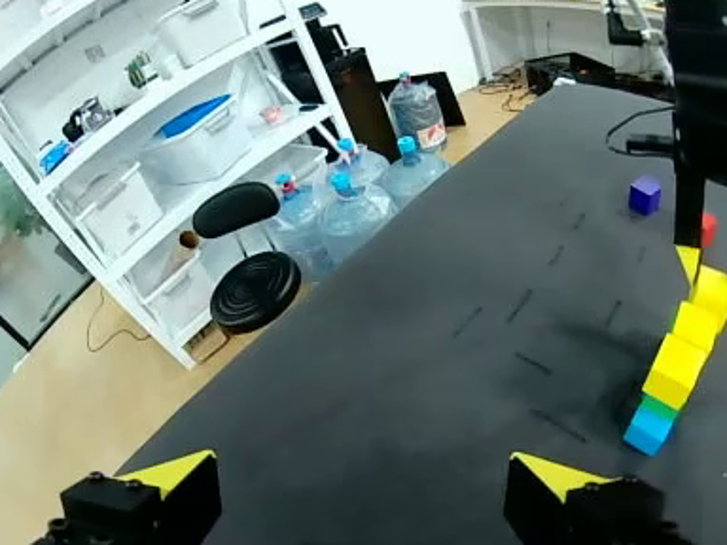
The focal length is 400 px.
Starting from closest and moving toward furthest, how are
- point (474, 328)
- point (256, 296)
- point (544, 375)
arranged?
point (544, 375) < point (474, 328) < point (256, 296)

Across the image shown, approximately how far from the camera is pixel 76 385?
1.82 metres

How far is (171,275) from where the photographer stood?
139.7cm

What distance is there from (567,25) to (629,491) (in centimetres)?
343.7

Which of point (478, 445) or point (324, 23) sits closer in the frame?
point (478, 445)

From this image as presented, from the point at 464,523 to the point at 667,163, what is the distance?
0.53 meters

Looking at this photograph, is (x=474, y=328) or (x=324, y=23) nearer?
(x=474, y=328)

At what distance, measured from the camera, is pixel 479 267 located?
16.10 inches

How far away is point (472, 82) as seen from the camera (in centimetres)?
271.8

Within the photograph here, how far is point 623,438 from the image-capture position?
9.20 inches

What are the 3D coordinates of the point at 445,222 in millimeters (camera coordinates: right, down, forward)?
(101, -63, 482)

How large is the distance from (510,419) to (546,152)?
16.42 inches

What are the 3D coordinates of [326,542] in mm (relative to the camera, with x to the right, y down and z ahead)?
(-28, 205, 254)

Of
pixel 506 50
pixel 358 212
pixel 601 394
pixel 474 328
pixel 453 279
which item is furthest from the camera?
pixel 506 50

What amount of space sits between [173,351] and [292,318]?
1.29 metres

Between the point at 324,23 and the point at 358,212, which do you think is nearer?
the point at 358,212

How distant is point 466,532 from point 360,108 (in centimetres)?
191.7

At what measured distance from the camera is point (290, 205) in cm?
141.5

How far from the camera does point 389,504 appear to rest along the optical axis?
0.867 ft

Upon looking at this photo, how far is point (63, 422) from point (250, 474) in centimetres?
213.9

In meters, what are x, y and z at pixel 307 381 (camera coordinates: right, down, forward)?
(-0.055, 0.105, 0.375)

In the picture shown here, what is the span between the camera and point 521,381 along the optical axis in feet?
0.99

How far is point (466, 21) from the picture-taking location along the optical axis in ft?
7.92
